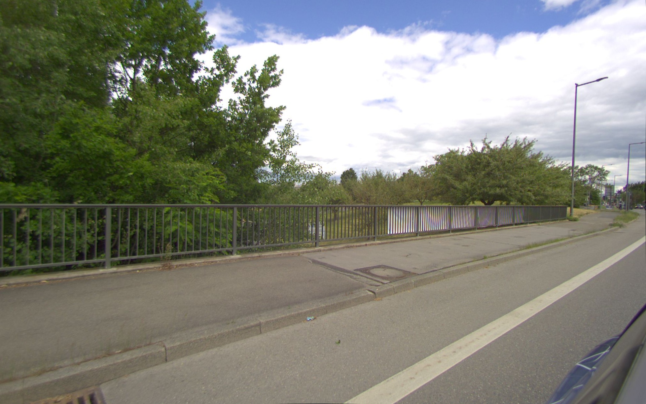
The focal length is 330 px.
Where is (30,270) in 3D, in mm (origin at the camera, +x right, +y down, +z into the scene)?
(-4684, 1128, 5421)

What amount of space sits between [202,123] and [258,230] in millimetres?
3555

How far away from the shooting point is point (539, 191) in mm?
24037

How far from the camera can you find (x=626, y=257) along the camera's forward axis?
896 centimetres

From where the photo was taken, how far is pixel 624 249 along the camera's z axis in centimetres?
1039

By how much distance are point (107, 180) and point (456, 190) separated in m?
24.6

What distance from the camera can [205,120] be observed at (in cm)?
825

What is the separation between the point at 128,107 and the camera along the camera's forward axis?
6.80 m

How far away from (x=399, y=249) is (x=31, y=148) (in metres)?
7.97

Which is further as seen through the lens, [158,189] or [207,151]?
[207,151]

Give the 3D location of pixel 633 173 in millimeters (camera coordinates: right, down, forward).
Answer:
(46396, -3450, 49277)

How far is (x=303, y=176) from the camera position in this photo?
1079cm

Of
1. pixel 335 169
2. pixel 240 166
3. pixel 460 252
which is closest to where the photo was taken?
pixel 460 252

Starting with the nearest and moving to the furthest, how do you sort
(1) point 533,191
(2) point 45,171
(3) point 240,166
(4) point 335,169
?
(2) point 45,171
(3) point 240,166
(4) point 335,169
(1) point 533,191

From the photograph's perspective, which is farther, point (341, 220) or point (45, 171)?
point (341, 220)

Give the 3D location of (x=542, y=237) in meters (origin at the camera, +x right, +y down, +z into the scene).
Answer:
(8.10, 1.38, 12.07)

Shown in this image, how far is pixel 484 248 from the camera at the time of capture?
9211mm

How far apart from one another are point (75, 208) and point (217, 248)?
10.1 ft

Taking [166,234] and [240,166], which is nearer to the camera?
[166,234]

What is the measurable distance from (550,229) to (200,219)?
1544 cm

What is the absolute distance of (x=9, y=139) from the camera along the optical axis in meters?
6.14

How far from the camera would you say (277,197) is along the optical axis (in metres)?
11.0

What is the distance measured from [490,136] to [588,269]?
24.0 metres
